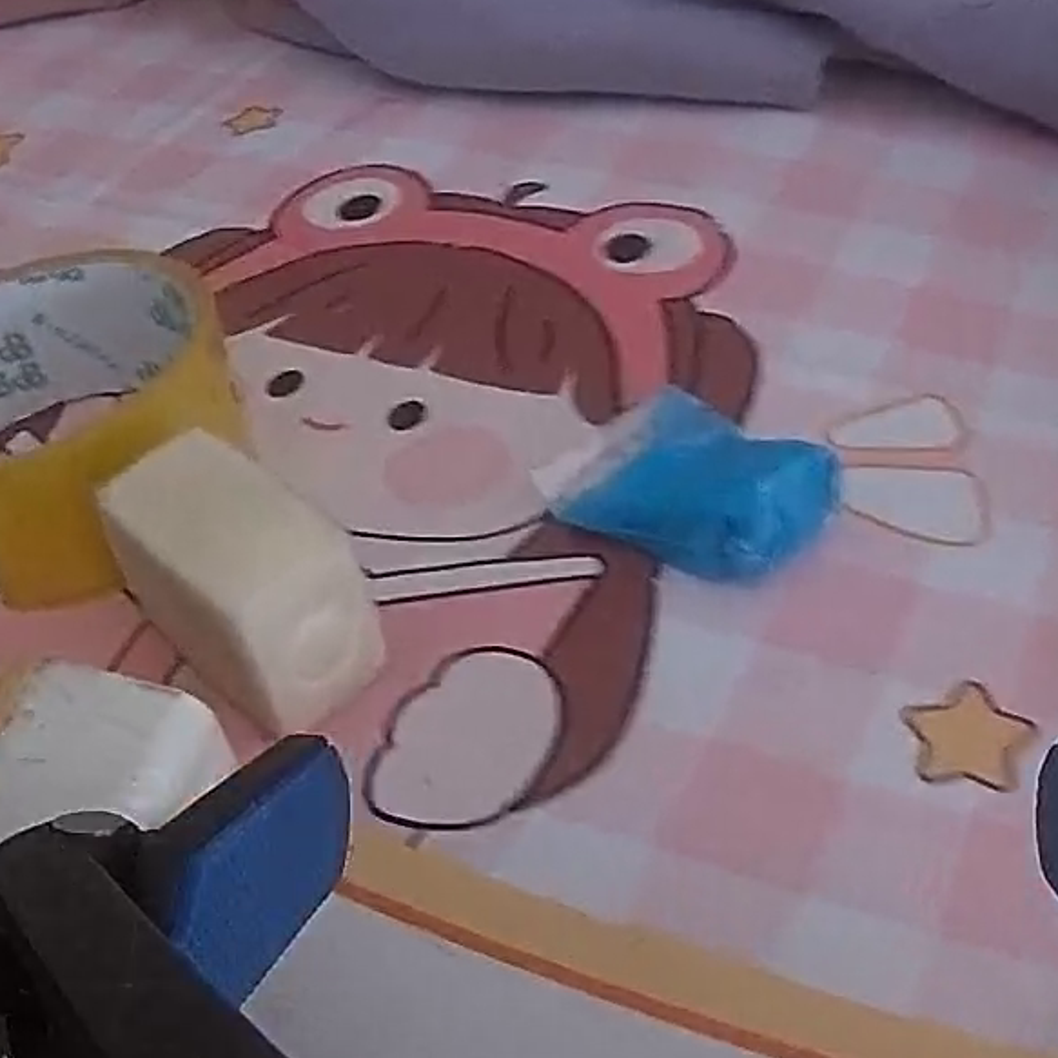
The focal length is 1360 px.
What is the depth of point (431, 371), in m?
0.343
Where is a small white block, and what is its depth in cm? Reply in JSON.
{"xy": [242, 572], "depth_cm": 23.8}
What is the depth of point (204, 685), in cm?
26.8
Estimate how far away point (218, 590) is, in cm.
23.5
